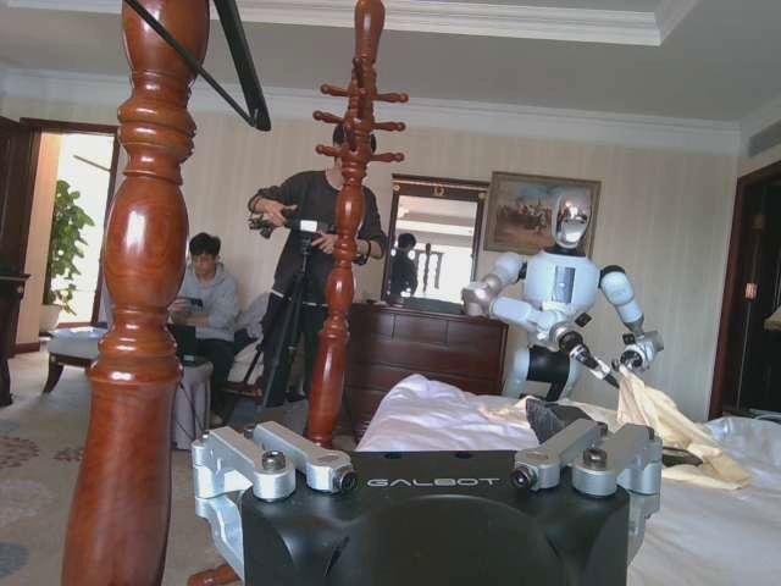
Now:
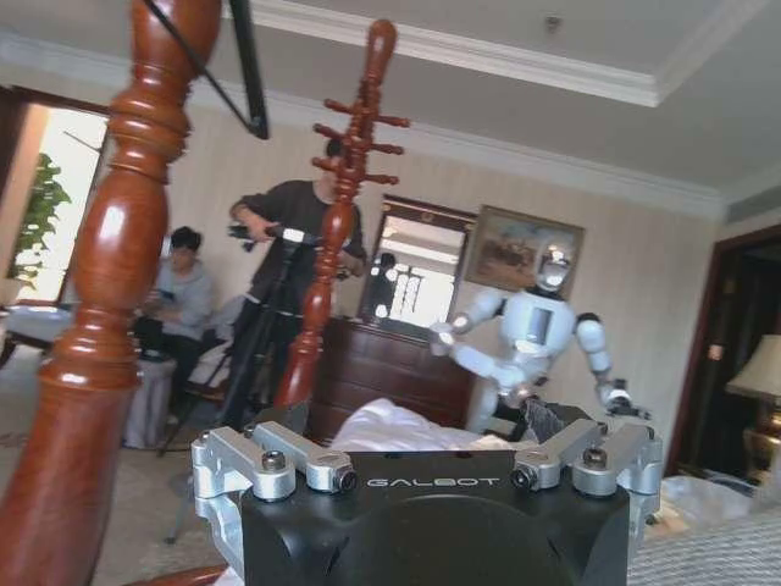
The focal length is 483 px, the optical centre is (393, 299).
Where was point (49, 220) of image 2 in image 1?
[75, 244]
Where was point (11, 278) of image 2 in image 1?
[48, 304]
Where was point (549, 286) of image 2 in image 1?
[569, 243]
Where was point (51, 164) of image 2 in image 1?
[70, 189]
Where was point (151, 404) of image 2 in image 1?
[195, 407]
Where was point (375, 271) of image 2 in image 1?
[393, 253]
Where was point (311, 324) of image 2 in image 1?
[337, 308]
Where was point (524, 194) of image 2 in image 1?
[534, 155]
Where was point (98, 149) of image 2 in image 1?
[108, 169]
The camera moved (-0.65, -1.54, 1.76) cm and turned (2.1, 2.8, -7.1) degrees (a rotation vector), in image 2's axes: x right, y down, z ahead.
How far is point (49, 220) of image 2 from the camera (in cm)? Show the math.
Same point in image 1: (75, 244)
Lens distortion: small
With the camera's turn undone = (75, 244) rotated by (-2.1, -2.8, 7.1) degrees = (50, 219)
Parallax in x = 50 - 49 = 1 px, too small to triangulate
Depth ≈ 439.1 cm
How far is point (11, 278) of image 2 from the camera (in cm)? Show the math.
Same point in image 1: (48, 304)
Lens distortion: small
With the camera's turn undone = (48, 304) rotated by (-2.1, -2.8, 7.1) degrees = (12, 276)
Parallax in y = 276 - 278 = -2 px, too small to triangulate
Depth ≈ 458.7 cm
